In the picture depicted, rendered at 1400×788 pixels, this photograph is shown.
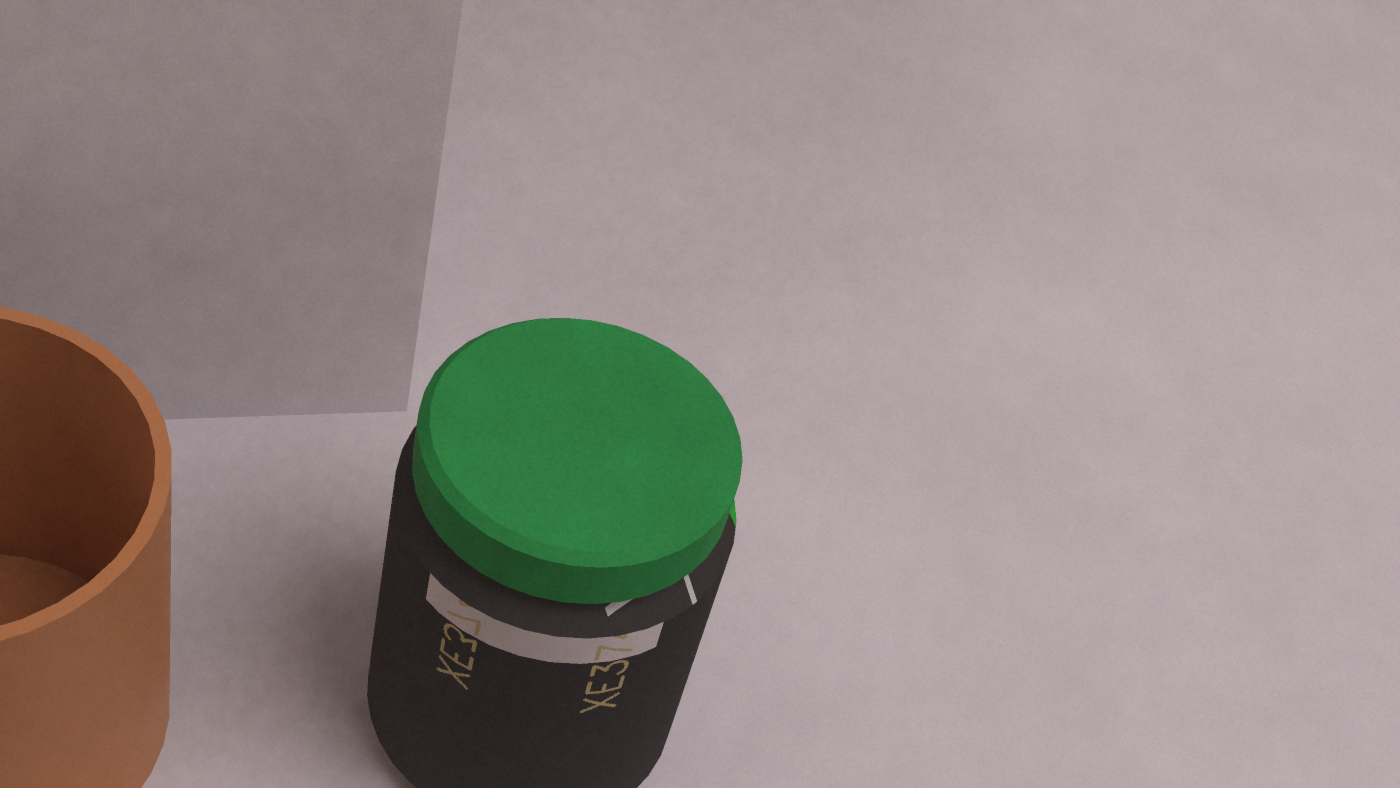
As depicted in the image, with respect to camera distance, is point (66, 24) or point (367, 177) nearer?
point (66, 24)

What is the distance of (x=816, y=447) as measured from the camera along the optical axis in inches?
20.14

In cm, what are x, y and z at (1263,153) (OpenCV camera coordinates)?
(18.0, -7.7, 63.6)

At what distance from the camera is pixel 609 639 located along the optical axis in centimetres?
36.7

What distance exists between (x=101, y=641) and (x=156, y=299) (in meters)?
0.112

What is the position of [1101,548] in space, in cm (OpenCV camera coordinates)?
(10.2, 3.9, 50.8)

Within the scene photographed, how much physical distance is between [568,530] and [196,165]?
4.99 inches

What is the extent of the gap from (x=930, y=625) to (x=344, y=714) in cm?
14.2

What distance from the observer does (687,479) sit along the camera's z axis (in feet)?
1.212

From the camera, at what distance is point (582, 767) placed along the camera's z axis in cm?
40.0

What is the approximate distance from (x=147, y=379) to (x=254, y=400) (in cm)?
2.6

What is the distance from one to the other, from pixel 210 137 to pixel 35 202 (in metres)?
0.040

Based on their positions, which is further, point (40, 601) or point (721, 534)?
point (40, 601)

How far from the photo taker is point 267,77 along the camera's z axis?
406mm

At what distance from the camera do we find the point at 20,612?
1.402 ft

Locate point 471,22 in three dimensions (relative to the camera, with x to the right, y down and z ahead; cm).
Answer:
(-6.9, -11.2, 60.1)

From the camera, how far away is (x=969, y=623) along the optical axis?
0.483 metres

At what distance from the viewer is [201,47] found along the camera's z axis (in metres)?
0.397

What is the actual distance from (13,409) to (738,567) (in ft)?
0.563

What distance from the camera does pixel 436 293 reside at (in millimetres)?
522
